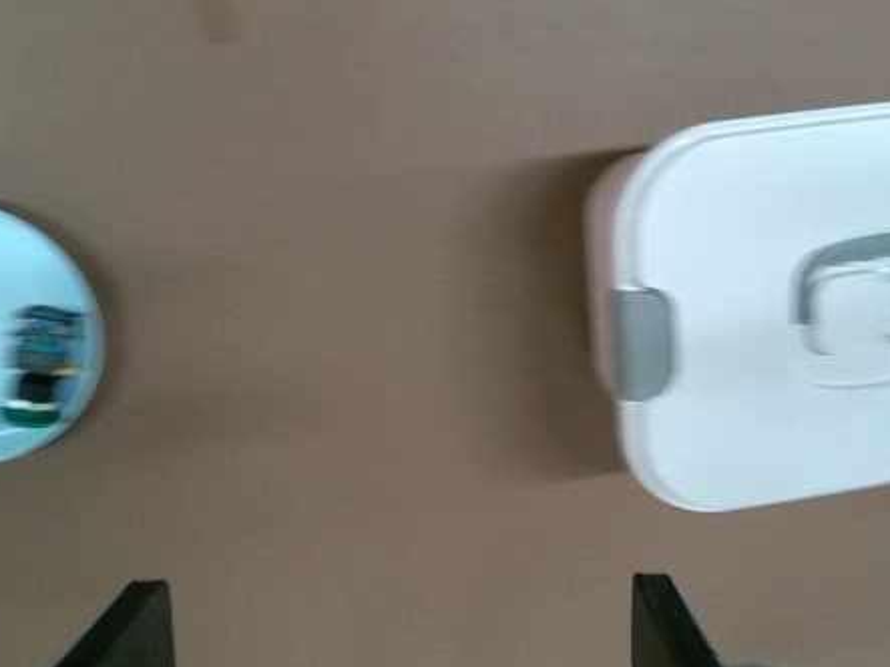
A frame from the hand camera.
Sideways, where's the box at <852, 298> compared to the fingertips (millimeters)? right: 244
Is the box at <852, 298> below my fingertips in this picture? no
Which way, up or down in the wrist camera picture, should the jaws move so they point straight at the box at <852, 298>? up
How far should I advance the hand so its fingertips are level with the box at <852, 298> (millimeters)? 297
